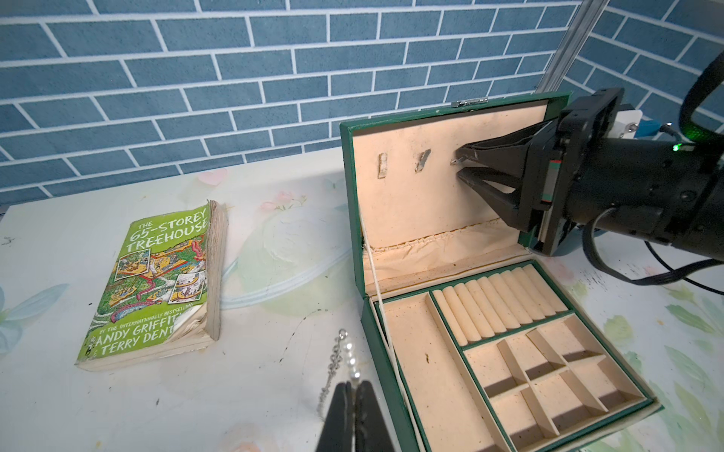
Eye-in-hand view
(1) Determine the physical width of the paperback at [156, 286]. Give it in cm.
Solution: 13.6cm
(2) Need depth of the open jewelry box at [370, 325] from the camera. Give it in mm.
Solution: 269mm
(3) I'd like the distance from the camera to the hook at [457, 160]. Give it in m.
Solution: 0.241m
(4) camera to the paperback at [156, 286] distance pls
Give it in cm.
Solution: 30.4cm
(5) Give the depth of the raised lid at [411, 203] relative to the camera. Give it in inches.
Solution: 10.0in
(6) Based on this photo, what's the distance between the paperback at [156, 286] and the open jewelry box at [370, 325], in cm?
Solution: 25.9cm
